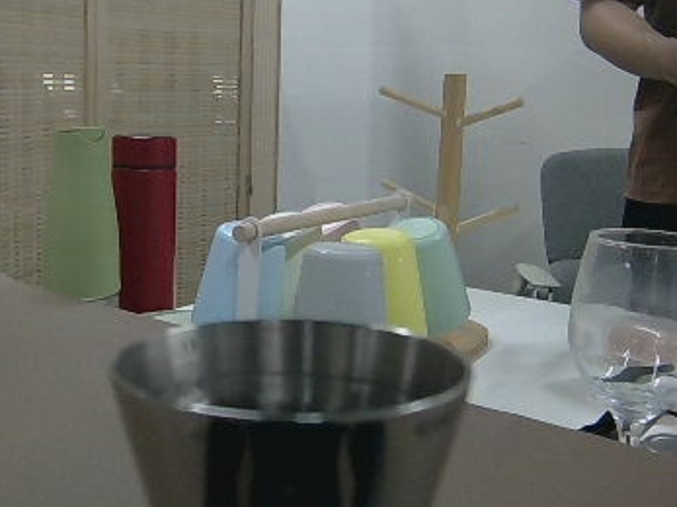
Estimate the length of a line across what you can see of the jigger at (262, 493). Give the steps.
Real span ≈ 3.9 cm
Edge pixels: (147, 493), (434, 493)
Span in pixels = 434 − 147 = 287 px
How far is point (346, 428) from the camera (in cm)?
10.8
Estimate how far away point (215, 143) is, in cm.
195.7
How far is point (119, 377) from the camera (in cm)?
13.1
